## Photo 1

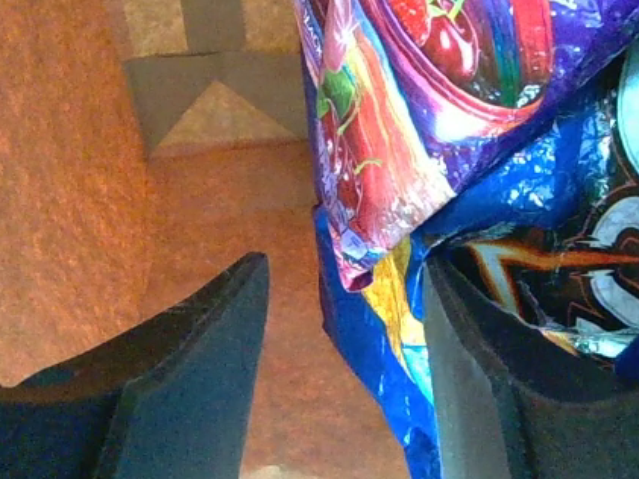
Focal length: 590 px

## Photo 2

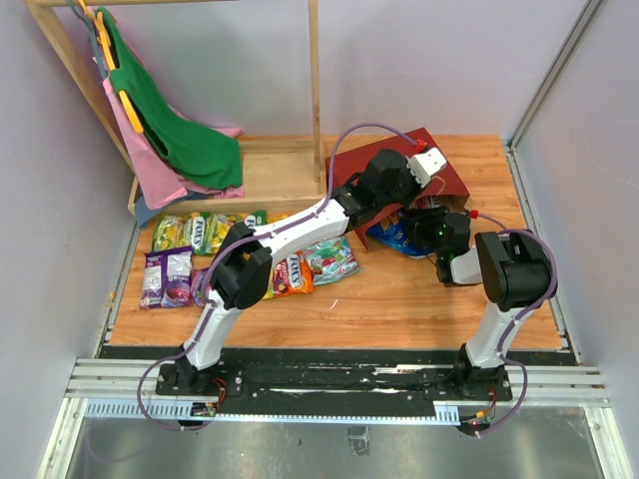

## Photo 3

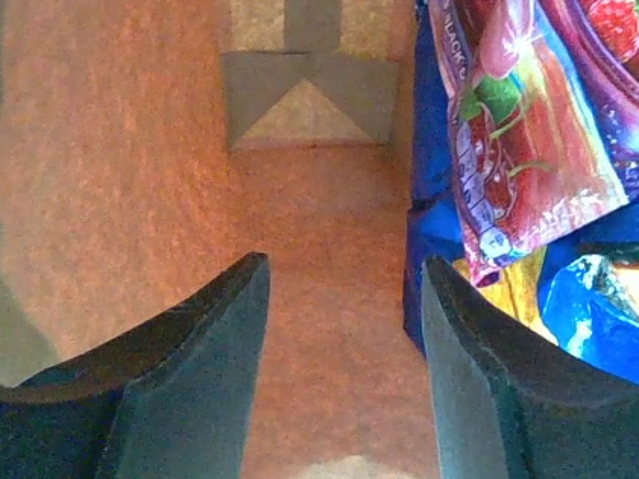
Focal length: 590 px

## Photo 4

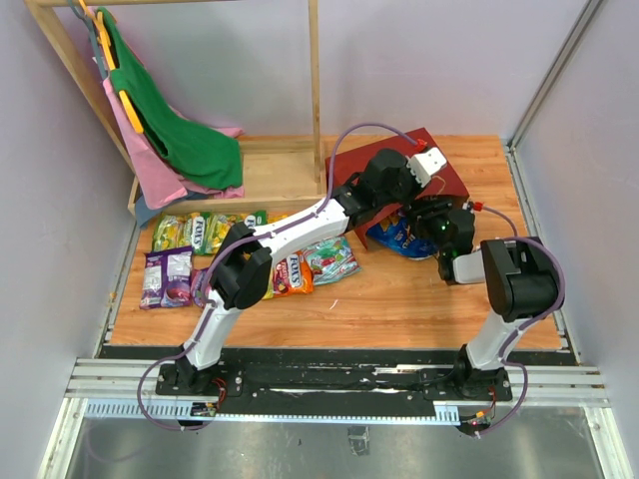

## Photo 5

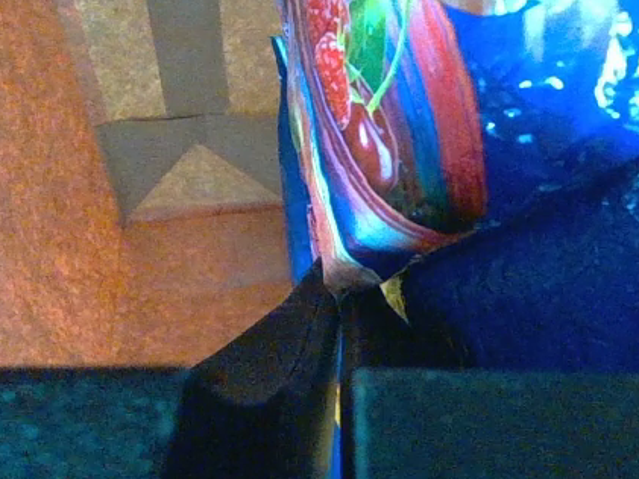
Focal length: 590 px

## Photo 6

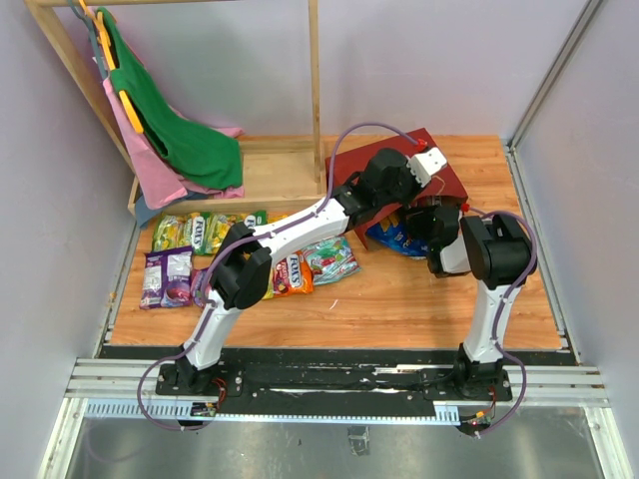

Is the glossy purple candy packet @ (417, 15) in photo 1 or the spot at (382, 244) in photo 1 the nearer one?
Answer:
the glossy purple candy packet @ (417, 15) in photo 1
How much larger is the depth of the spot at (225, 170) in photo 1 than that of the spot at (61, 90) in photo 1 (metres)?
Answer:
0.120 m
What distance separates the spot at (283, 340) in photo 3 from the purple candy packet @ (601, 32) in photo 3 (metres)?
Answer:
0.226 m
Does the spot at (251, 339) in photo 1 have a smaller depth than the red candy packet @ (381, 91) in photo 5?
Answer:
no
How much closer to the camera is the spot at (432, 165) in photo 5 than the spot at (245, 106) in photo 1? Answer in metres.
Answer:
0.294 m
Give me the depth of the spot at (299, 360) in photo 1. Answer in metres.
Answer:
0.291 m
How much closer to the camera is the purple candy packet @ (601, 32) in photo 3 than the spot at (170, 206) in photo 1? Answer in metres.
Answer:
0.252 m
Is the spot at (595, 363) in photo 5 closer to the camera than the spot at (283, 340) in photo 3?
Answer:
yes
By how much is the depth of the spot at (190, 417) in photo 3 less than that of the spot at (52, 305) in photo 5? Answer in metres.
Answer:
0.175 m
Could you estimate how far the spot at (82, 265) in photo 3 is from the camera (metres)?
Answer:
0.191 m
